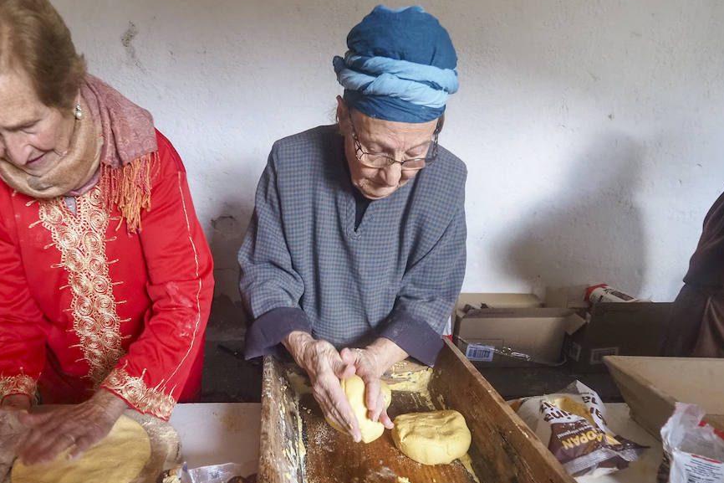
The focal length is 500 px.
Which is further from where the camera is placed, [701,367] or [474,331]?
[474,331]

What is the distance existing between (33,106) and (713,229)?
89.1 inches

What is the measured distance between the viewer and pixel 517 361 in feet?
9.96

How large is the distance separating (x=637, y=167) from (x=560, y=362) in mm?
1227

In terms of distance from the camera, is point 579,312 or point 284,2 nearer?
point 284,2

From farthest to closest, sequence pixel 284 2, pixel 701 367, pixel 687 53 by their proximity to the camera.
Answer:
pixel 687 53 > pixel 284 2 > pixel 701 367

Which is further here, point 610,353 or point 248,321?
point 610,353

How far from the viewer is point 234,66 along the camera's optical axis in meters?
2.58

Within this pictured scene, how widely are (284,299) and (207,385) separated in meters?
1.56

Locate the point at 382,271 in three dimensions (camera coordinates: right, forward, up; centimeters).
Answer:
(6, 166, -10)

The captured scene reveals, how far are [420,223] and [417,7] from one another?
0.61 meters

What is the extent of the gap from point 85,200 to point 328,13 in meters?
1.73

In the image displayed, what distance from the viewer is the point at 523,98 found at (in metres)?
2.94

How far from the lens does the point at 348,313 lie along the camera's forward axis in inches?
65.9

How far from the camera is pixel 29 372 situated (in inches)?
50.7

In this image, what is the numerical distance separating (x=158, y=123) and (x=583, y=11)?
2.29 m

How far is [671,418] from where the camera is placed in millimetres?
1054

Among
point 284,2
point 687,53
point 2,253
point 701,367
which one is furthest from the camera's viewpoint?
point 687,53

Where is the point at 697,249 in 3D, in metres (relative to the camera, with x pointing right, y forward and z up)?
(1.25, 2.05, -0.05)

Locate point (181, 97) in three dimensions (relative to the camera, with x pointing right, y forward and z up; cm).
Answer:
(-94, 256, 73)

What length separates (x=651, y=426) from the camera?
1.35 m

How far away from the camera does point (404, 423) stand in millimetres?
1256

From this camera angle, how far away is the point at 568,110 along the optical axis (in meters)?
3.02
